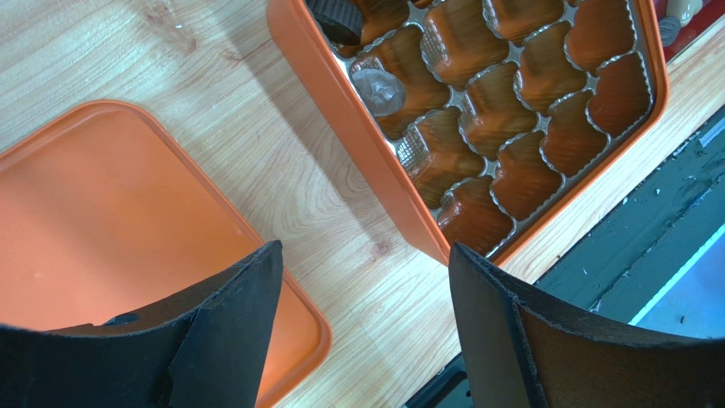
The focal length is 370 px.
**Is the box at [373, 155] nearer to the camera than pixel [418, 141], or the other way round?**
The box at [373, 155] is in front.

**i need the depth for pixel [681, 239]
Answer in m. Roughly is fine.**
Pixel [681, 239] sits about 0.36 m away.

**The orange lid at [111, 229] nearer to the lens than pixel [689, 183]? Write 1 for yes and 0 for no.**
1

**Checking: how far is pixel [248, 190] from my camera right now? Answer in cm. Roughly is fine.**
It's about 20 cm away.

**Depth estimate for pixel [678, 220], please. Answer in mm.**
Pixel [678, 220] sits about 350 mm away.

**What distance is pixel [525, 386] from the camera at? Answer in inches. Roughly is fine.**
I'd estimate 3 in.

